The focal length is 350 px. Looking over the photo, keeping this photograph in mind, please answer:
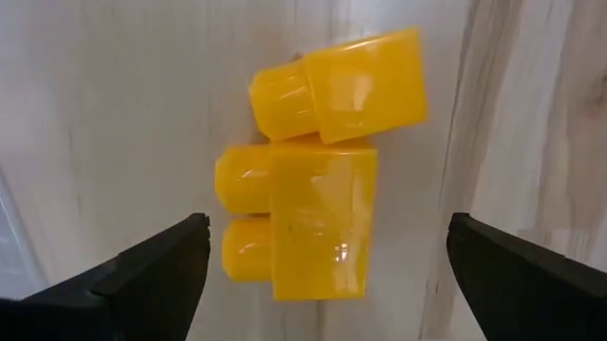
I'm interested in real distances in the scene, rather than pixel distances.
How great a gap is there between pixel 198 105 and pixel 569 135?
16.6cm

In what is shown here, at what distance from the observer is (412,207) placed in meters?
0.16

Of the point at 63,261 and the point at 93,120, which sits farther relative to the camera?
the point at 63,261

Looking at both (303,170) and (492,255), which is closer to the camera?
(492,255)

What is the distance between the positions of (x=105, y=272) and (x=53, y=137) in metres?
0.10

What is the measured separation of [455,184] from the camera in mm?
161

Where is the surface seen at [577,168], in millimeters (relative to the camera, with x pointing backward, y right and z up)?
(-164, 131, 1)

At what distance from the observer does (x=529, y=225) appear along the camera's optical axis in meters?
0.17

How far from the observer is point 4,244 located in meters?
0.15

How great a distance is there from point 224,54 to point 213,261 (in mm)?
96

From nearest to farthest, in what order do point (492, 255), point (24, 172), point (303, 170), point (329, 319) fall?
point (492, 255), point (303, 170), point (24, 172), point (329, 319)

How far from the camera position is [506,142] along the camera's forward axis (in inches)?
6.16

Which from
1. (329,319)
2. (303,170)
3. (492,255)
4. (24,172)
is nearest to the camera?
(492,255)

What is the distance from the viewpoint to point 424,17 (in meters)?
0.14

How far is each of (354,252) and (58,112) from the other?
131 mm

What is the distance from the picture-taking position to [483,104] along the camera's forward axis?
149mm

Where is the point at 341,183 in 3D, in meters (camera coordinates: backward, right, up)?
(-0.123, 0.014, -0.005)

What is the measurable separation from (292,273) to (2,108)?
5.22 inches

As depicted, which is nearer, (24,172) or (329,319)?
(24,172)

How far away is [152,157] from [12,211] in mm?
68

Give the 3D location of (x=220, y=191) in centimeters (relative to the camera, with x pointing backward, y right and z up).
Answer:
(-12.9, -3.1, -0.8)

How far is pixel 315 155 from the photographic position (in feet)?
0.39

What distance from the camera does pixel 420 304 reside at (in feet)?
0.60
